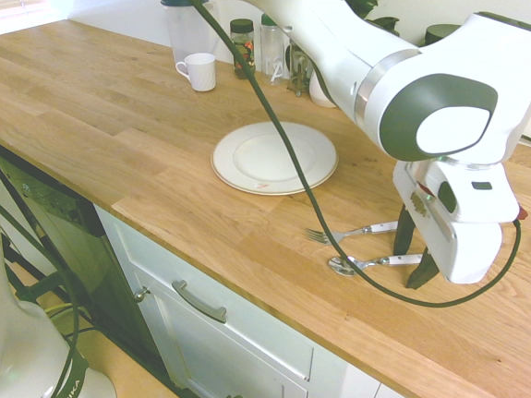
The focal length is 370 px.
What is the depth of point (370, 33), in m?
0.37
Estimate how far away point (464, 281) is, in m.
0.39
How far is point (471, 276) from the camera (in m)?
0.38
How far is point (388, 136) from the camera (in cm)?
31.3
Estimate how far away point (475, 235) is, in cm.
36.2
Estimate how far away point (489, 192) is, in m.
0.36
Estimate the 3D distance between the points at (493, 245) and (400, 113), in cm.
18.0
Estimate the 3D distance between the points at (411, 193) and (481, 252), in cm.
13.1
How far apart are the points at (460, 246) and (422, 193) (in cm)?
10.5
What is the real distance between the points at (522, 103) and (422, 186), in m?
0.14
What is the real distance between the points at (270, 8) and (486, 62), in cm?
18.8
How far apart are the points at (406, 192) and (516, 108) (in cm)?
18.9
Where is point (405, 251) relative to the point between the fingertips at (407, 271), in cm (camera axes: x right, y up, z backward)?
0.3, 2.6, -1.7
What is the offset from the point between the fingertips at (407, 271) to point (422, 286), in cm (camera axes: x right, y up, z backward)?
0.5, -0.9, 4.1
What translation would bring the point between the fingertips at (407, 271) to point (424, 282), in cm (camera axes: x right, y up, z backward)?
0.4, 0.0, 5.1
